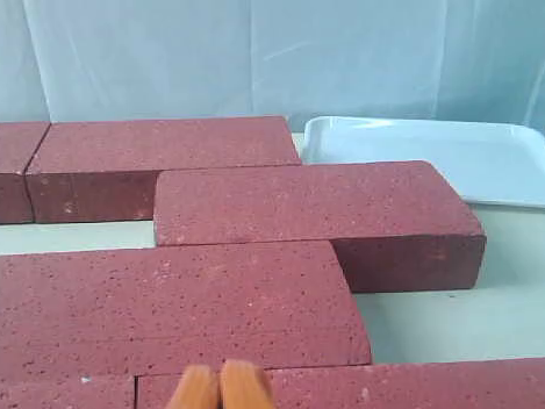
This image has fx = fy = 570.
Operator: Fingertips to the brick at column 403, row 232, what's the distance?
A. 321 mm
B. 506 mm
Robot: A
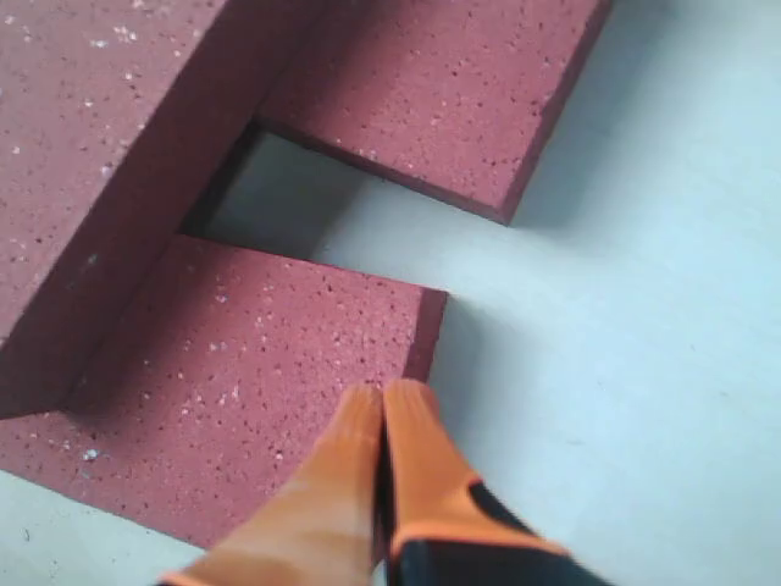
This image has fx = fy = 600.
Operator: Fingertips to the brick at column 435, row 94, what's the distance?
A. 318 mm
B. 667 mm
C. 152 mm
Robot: C
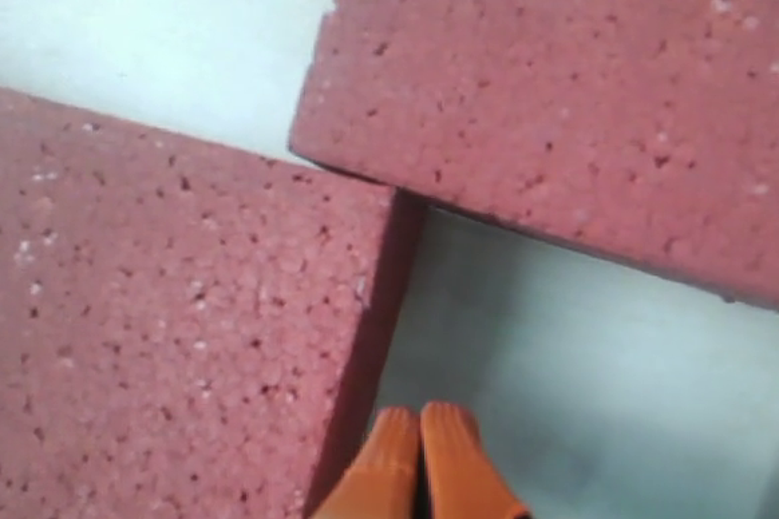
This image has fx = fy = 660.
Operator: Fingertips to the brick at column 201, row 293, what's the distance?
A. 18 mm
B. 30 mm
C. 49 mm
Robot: C
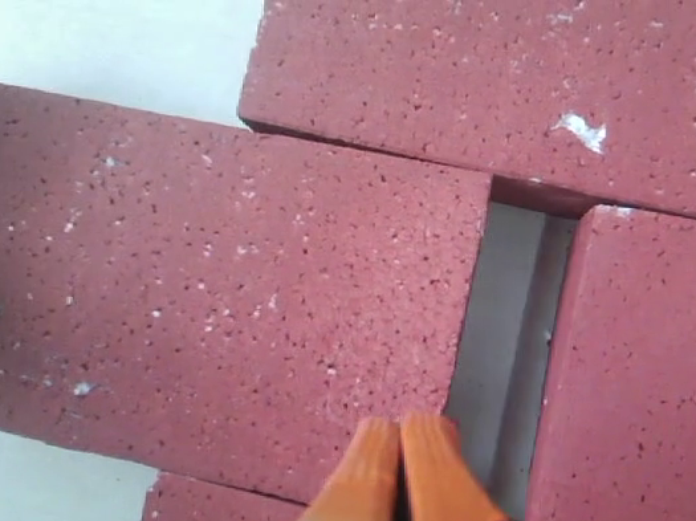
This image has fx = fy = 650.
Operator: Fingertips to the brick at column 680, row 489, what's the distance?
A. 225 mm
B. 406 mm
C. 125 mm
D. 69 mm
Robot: C
